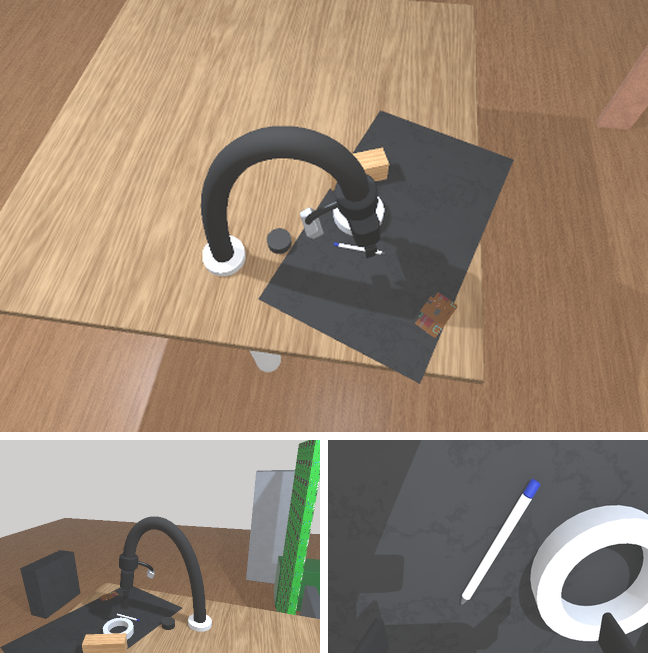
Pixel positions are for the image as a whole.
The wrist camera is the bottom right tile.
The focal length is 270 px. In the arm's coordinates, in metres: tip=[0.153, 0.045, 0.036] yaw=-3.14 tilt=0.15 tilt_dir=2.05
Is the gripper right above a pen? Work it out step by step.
Pen: at (501, 538)
Spot straight below the gripper: (484, 546)
Offset right in the image ≈ 0.011 m
Offset up in the image ≈ 0.009 m
Image right, in the arm's axes = (cos(yaw), sin(yaw)) = (cos(-3.14), sin(-3.14)) = (-1.000, -0.002)
Image up, in the arm's axes = (-sin(yaw), cos(yaw)) = (0.002, -1.000)
Move = offset right · image right + offset up · image up = 0.011 · (-1.000, -0.002) + 0.009 · (0.002, -1.000) = (-0.011, -0.009) m
Target = tip + move = (0.153, 0.045) + (-0.011, -0.009) = (0.142, 0.036) m
Length of the move = √((-0.011)² + (-0.009)²) = 0.014 m
Lined up (within 0.02 m)? 0.014 < 0.02, so yes
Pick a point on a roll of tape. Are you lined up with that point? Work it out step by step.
Roll of tape: at (593, 537)
Spot straight below the gripper: (484, 546)
Offset right in the image ≈ 0.070 m
Offset up in the image ≈ 0.016 m
Image right, in the arm's axes = (cos(yaw), sin(yaw)) = (cos(-3.14), sin(-3.14)) = (-1.000, -0.002)
Image up, in the arm's axes = (-sin(yaw), cos(yaw)) = (0.002, -1.000)
Move = offset right · image right + offset up · image up = 0.070 · (-1.000, -0.002) + 0.016 · (0.002, -1.000) = (-0.070, -0.016) m
Target = tip + move = (0.153, 0.045) + (-0.070, -0.016) = (0.083, 0.029) m
Length of the move = √((-0.070)² + (-0.016)²) = 0.072 m
Lined up (within 0.02 m)? 0.072 ≥ 0.02, so no
